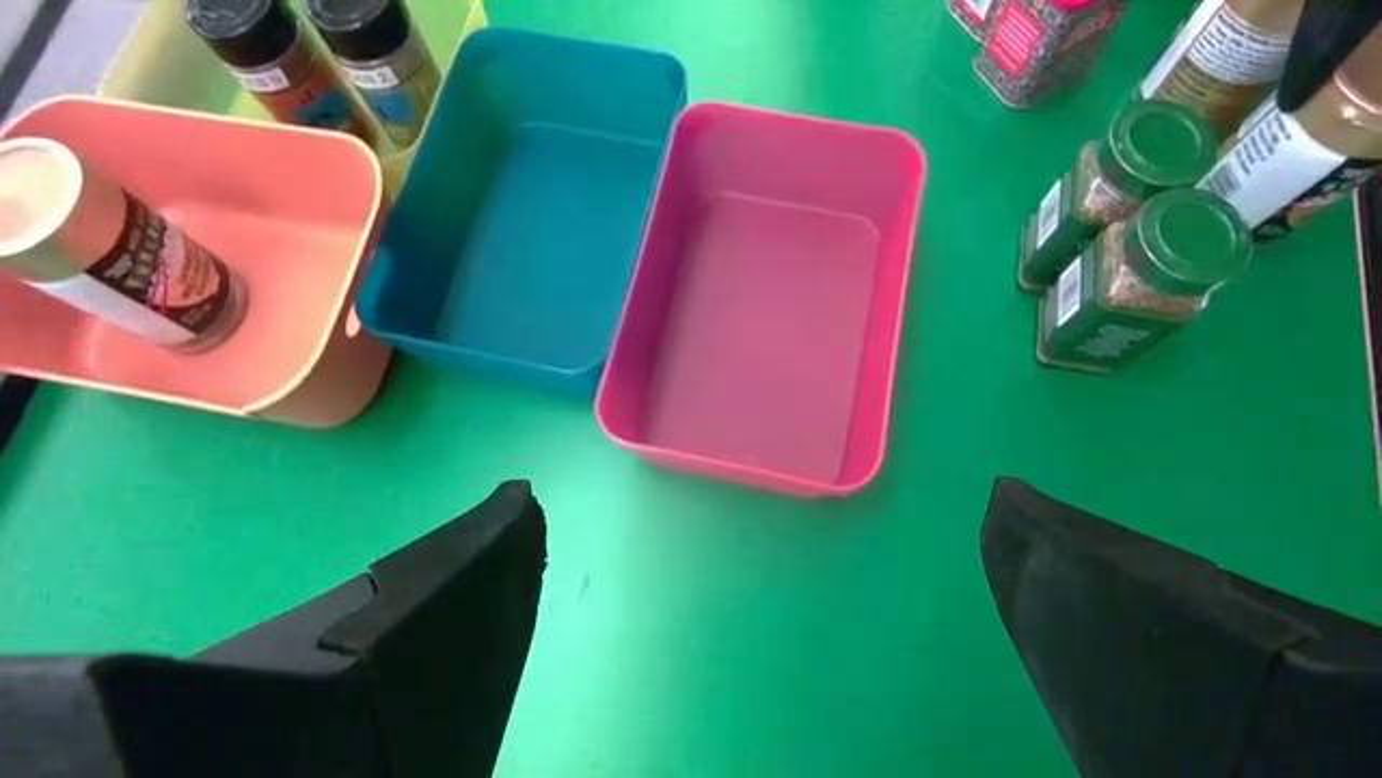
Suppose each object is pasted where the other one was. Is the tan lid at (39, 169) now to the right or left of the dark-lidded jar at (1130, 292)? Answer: right
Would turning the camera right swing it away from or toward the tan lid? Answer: away from
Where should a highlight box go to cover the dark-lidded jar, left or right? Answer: right
